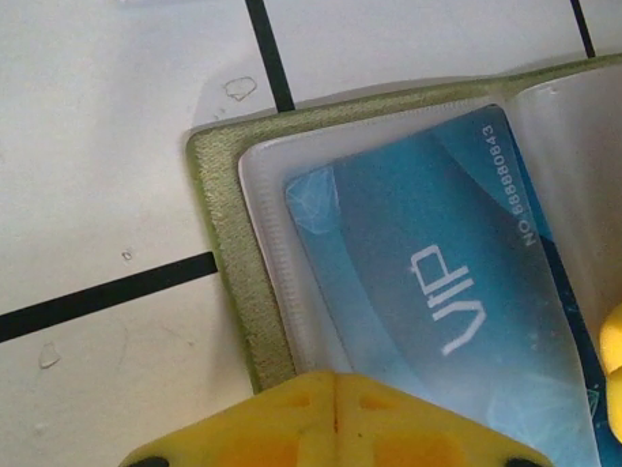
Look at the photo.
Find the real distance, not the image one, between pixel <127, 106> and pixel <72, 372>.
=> 4 centimeters
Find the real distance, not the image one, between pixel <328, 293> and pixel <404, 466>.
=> 3 centimeters
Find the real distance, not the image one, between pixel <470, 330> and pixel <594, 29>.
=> 10 centimeters
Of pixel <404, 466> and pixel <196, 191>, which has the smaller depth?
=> pixel <404, 466>
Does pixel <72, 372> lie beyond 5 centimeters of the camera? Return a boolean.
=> true
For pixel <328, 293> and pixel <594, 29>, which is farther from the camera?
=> pixel <594, 29>
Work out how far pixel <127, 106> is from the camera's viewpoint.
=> 9 centimeters
